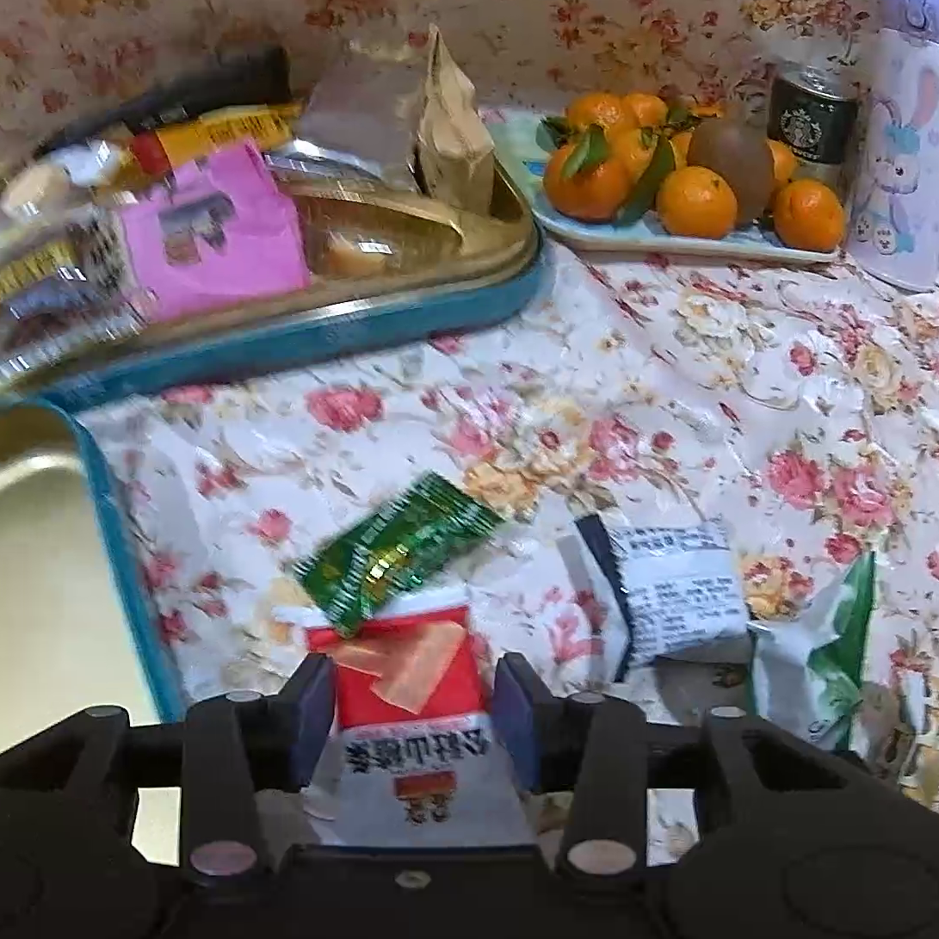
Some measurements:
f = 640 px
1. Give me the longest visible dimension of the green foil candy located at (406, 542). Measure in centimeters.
Roughly 5.6 cm at its longest.
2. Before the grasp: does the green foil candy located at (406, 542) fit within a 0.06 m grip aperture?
Yep.
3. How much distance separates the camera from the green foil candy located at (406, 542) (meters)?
About 0.187 m from the camera.
